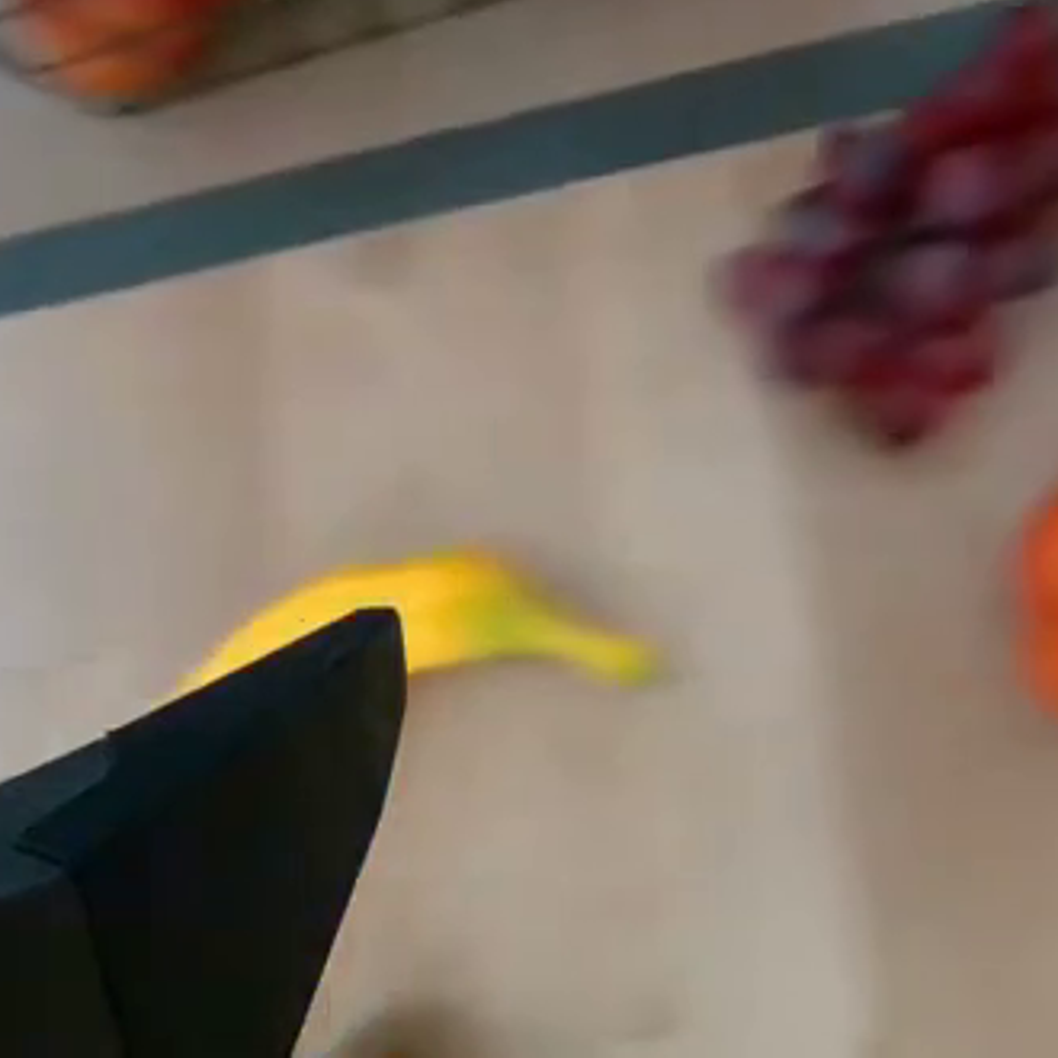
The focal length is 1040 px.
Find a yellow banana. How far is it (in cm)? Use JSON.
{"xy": [476, 620], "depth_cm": 24.7}
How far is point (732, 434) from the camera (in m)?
0.268
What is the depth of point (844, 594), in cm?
25.5
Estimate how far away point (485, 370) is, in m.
0.285
